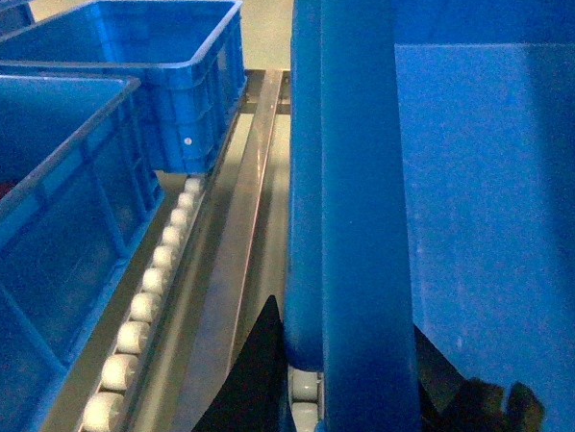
(1) What distance separates the surface at (102,52) from the camera in cm? Use a full sentence.
Solution: The camera sees the surface at (102,52) at a depth of 84.6 cm.
(2) Please compute the straight-line distance between the surface at (491,274) and the grey shelf rail near (237,269). (Unit: cm) Use a full sentence.
Solution: The vector from the surface at (491,274) to the grey shelf rail near (237,269) has a length of 25.9 cm.
(3) Estimate the camera's range to the grey shelf rail near (237,269). (Unit: cm) Use a full sentence.
Solution: From the lens, the grey shelf rail near (237,269) is about 41.3 cm away.
(4) For the surface at (223,76) and the surface at (108,404), whose distance to the camera is larger? Use a full sentence.
Solution: Comparing the surface at (108,404) and the surface at (223,76), the more distant object is the surface at (223,76).
(5) From the camera, how far is the surface at (265,103) in cm? Use a full sentence.
Solution: Seen from the camera, the surface at (265,103) lies at a depth of 74.7 cm.
(6) The surface at (108,404) to the surface at (549,221), how far in cm? Reply in plain English.
Solution: Straight-line distance, the surface at (108,404) to the surface at (549,221): 34.9 cm.
